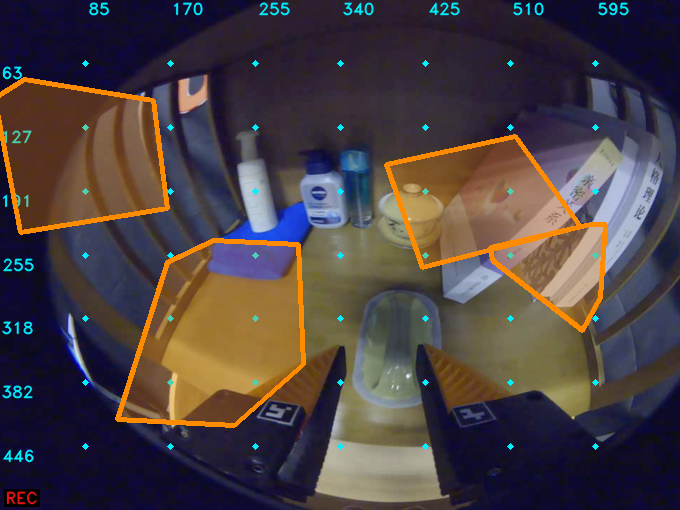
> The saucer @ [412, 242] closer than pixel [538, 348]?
no
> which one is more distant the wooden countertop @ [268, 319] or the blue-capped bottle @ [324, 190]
blue-capped bottle
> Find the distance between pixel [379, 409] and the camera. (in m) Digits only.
0.149
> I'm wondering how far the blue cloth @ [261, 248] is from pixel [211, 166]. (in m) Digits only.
0.186
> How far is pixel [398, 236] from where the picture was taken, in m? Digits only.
0.279
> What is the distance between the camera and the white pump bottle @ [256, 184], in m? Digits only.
0.304
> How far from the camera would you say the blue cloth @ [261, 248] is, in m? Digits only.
0.300
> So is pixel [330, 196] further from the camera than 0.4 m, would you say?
no
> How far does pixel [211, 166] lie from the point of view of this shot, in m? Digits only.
0.298
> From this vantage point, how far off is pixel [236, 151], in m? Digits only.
0.310
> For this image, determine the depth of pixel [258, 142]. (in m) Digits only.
0.295
